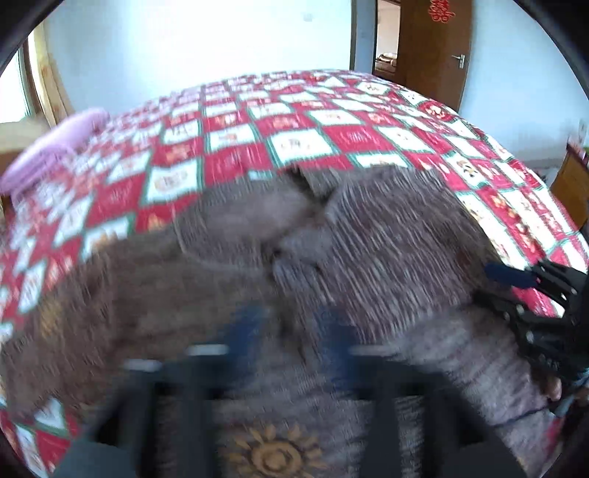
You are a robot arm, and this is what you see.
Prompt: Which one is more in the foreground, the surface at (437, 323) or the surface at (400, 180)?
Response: surface at (437, 323)

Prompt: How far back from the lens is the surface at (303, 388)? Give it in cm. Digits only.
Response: 12.1

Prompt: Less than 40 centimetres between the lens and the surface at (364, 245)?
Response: Yes

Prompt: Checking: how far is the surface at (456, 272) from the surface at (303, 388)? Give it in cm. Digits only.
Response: 15.4

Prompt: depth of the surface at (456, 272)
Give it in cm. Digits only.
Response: 15.4

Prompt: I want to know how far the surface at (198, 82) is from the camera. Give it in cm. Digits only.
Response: 133.8

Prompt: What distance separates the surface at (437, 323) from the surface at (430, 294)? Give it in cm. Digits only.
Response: 2.3

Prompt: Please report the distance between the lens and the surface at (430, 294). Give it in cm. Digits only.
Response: 14.6

